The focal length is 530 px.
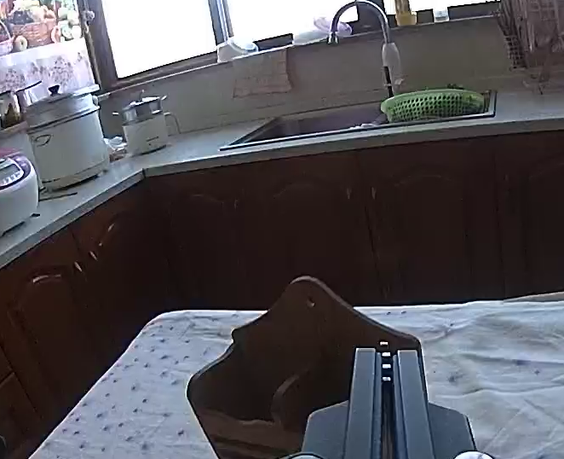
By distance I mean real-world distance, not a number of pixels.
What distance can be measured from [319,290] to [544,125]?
103.7 centimetres

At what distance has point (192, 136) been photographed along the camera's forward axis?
77.35 inches

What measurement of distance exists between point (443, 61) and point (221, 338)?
1.35 m

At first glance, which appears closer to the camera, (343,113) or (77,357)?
(77,357)

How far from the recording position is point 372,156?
1337 millimetres

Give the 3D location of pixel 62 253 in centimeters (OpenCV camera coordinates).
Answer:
(-59.6, 6.4, 132.8)

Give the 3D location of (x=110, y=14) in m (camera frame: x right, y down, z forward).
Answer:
(-0.874, -1.028, 2.321)

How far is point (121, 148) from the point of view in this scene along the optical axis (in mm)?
1950

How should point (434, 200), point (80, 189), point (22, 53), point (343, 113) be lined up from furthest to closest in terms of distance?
1. point (22, 53)
2. point (343, 113)
3. point (80, 189)
4. point (434, 200)

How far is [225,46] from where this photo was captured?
6.703 feet

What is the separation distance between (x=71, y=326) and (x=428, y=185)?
3.360ft

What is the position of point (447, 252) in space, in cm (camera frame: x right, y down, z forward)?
(44.5, 6.2, 136.4)

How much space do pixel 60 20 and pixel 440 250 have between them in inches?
76.94

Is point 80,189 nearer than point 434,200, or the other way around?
point 434,200

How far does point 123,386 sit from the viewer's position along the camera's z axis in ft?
1.99

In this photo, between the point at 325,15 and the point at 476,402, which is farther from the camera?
the point at 325,15

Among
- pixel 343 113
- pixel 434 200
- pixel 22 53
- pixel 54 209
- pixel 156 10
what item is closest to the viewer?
pixel 434 200

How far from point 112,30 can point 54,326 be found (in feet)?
5.35

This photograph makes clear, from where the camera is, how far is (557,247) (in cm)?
123.5

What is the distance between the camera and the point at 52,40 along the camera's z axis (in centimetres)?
210.5

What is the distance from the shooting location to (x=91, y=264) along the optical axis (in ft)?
4.67

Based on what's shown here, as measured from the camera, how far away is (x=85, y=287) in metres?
1.40

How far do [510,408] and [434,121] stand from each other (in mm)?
1005
